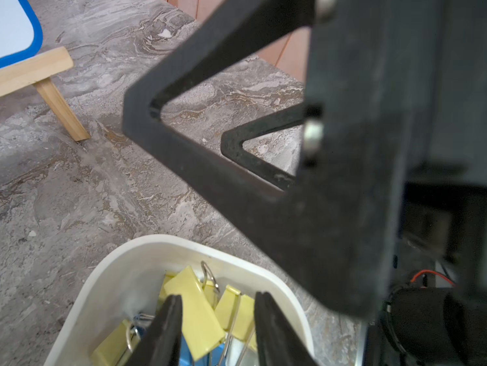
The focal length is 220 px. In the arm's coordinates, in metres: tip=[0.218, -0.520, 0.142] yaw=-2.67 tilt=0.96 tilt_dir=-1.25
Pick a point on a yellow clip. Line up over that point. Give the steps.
Yellow clip: pixel (203, 332)
Where the gripper would land: (196, 299)
Offset right in the picture ≈ 0.005 m
Offset up in the picture ≈ -0.021 m
Picture right, in the arm's axes = (cos(yaw), sin(yaw)) = (cos(-2.67), sin(-2.67)) = (-0.891, -0.454)
Picture up, in the arm's axes = (-sin(yaw), cos(yaw)) = (0.454, -0.891)
Move = offset right × picture right + offset up × picture up = 0.005 × (-0.891, -0.454) + (-0.021) × (0.454, -0.891) = (-0.014, 0.016) m
Target = tip + move = (0.218, -0.520) + (-0.014, 0.016) = (0.204, -0.504) m
Length of the move = √((-0.014)² + 0.016²) = 0.021 m
Already lined up (within 0.02 m)? 0.021 ≥ 0.02, so no
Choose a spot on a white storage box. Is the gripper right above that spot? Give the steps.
White storage box: pixel (118, 293)
Where the gripper would land: (196, 299)
Offset right in the picture ≈ -0.060 m
Offset up in the picture ≈ 0.004 m
Picture right, in the arm's axes = (cos(yaw), sin(yaw)) = (cos(-2.67), sin(-2.67)) = (-0.891, -0.454)
Picture up, in the arm's axes = (-sin(yaw), cos(yaw)) = (0.454, -0.891)
Move = offset right × picture right + offset up × picture up = -0.060 × (-0.891, -0.454) + 0.004 × (0.454, -0.891) = (0.055, 0.024) m
Target = tip + move = (0.218, -0.520) + (0.055, 0.024) = (0.273, -0.496) m
Length of the move = √(0.055² + 0.024²) = 0.060 m
Lined up (within 0.02 m)? 0.060 ≥ 0.02, so no
